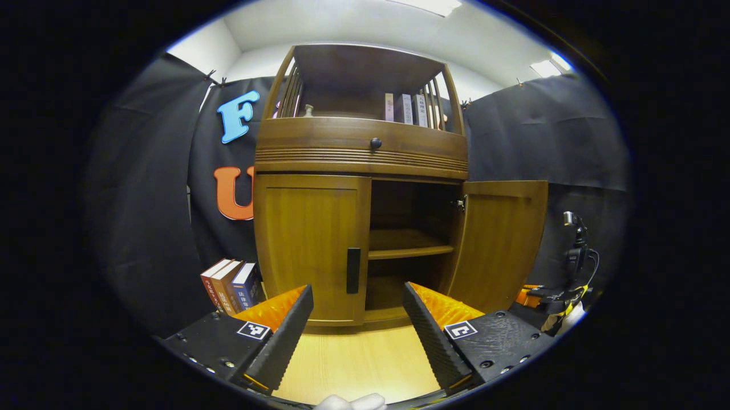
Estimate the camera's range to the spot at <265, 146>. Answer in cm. 34.0 cm
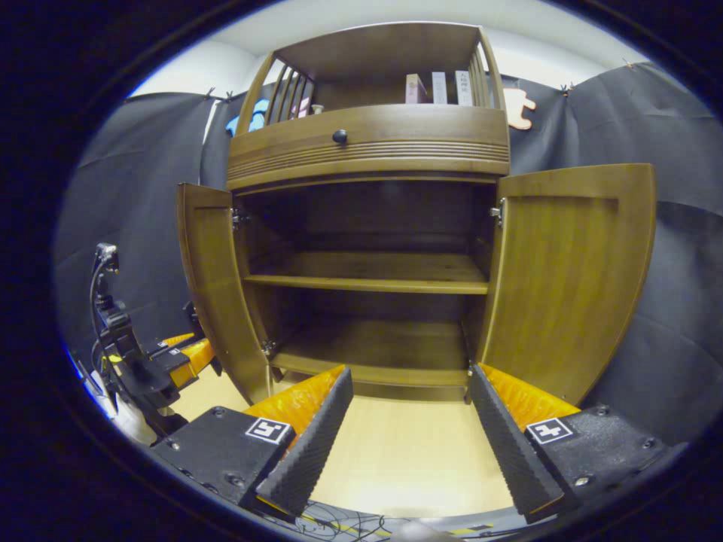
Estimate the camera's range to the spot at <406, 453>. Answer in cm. 37.2 cm
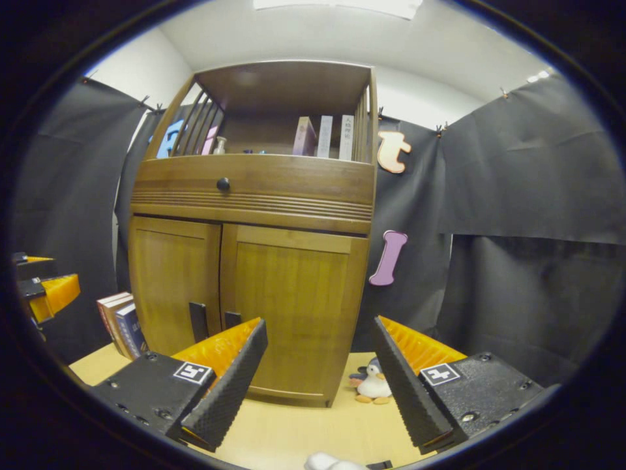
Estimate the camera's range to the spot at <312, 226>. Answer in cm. 37.0 cm
